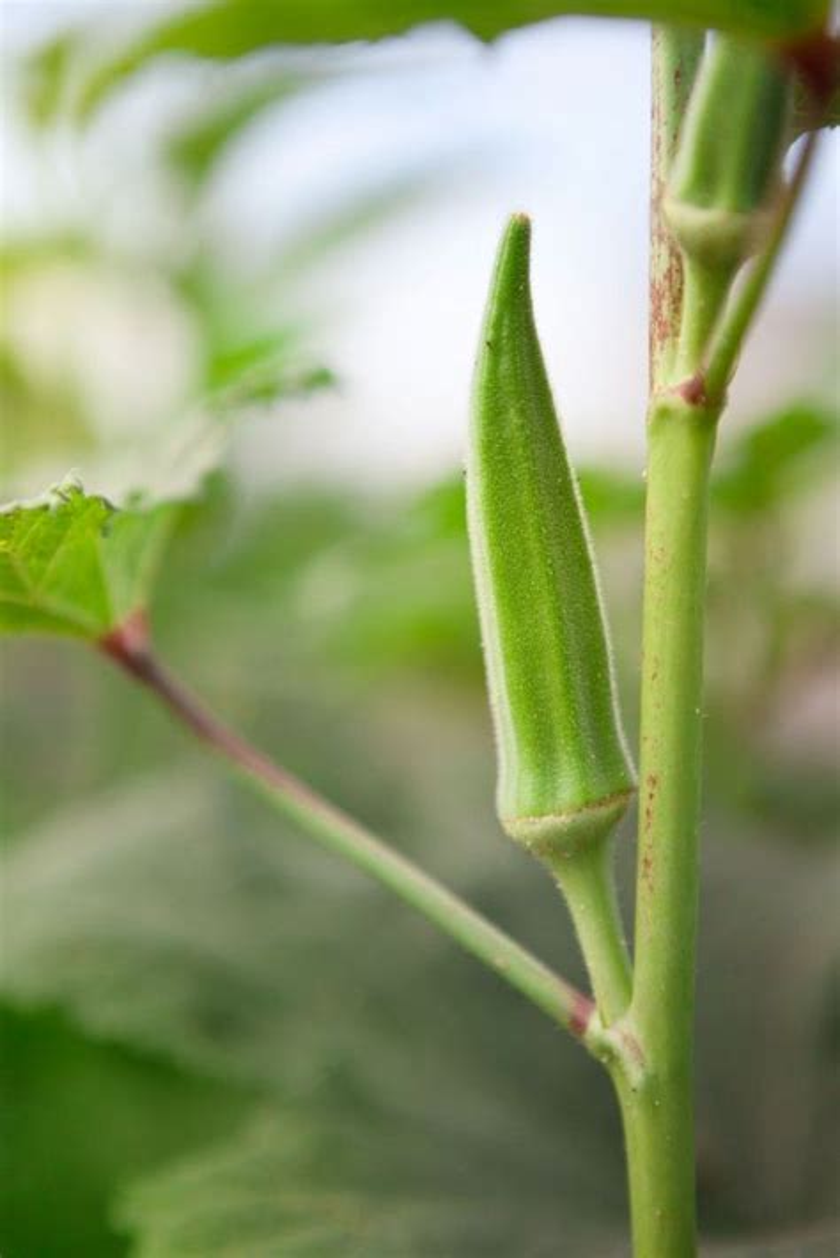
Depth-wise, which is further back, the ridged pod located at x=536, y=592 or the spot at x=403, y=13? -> The ridged pod located at x=536, y=592.
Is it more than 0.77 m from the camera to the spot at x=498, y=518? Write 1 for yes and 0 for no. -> 0
